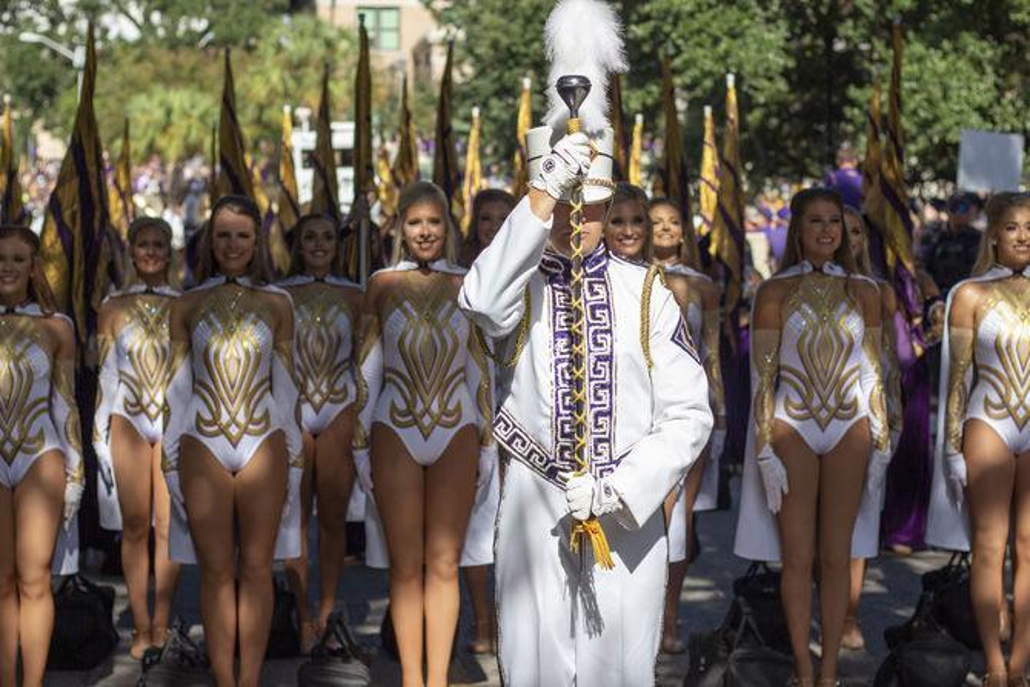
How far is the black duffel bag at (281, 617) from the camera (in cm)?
1736.1
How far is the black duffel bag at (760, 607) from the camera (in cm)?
1678.5
